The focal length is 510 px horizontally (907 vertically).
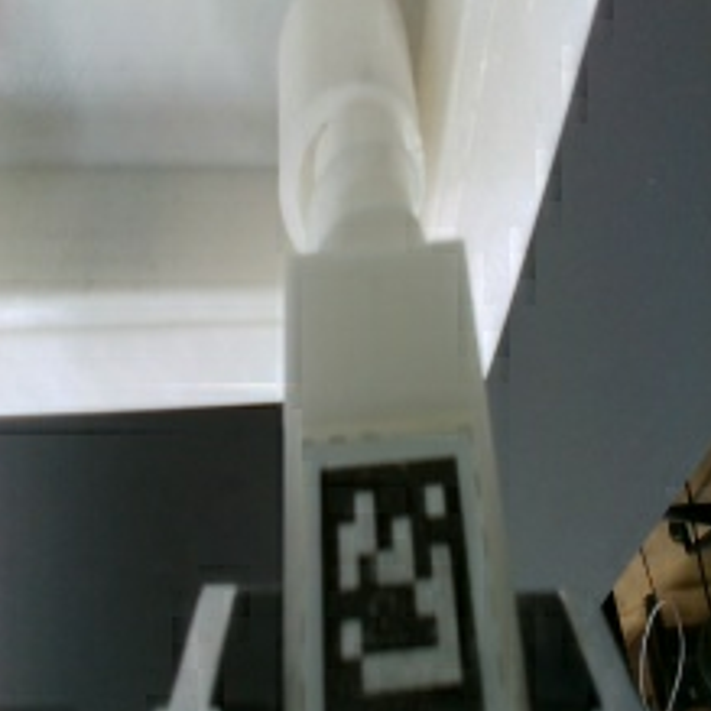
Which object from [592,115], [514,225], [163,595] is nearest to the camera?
[514,225]

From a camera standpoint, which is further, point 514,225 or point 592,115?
point 592,115

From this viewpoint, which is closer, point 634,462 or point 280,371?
point 280,371

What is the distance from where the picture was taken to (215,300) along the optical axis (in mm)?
131

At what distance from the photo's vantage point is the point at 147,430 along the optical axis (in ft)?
0.655

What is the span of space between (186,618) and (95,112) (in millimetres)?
192

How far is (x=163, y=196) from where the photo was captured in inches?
5.49

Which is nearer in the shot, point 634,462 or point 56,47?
point 56,47

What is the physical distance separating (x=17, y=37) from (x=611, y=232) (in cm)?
17.6

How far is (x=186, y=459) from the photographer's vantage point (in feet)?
0.695

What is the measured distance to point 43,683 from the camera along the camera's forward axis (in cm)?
30.6

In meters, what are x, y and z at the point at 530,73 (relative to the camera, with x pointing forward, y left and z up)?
(0.110, -0.038, 0.034)

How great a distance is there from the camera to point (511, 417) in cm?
22.0

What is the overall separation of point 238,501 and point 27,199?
0.388ft

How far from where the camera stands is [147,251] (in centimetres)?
13.2

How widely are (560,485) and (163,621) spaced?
212mm

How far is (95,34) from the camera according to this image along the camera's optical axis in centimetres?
12.3

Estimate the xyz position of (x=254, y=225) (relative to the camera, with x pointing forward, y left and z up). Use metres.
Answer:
(0.139, 0.027, 0.020)

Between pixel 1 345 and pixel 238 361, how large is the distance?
0.189 ft

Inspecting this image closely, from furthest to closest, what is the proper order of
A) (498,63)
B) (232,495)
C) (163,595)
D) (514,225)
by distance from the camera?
(163,595) → (232,495) → (514,225) → (498,63)

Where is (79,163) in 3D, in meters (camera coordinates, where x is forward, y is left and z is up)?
(0.139, 0.074, 0.029)

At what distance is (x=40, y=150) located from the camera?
0.136 m

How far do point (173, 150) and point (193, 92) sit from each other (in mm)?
13
